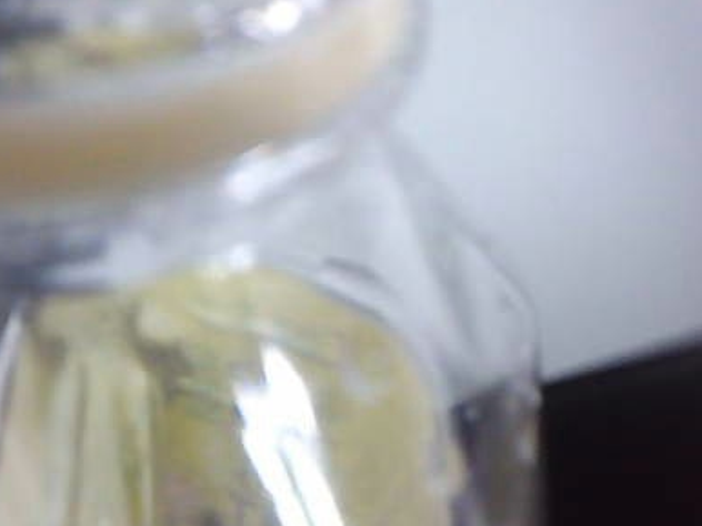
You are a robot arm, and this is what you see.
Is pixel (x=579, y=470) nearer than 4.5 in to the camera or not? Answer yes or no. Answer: No.
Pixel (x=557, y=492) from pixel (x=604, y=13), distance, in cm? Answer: 21.8 cm.
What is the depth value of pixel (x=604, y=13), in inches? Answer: 13.7 in.
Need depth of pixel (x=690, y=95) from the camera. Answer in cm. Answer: 33.2 cm.
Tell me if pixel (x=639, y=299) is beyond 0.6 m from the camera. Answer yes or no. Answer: No.
